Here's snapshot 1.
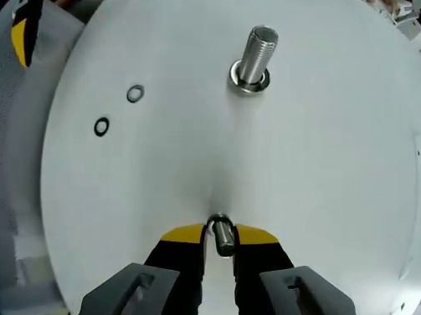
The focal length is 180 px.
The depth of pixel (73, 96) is fifteen centimetres.
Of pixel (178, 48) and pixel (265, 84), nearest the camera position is pixel (265, 84).
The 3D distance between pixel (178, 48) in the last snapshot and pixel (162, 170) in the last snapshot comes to twelve centimetres.
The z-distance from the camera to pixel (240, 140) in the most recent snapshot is fourteen centimetres.
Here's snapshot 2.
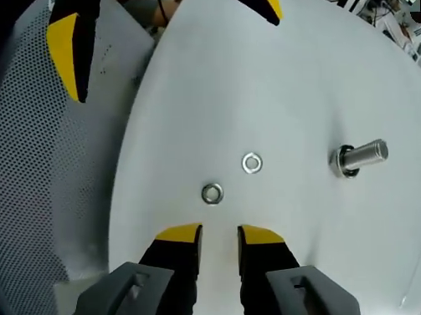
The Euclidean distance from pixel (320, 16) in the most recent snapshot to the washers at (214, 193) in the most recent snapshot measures thirty-seven centimetres.
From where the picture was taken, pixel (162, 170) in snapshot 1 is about fourteen centimetres away.
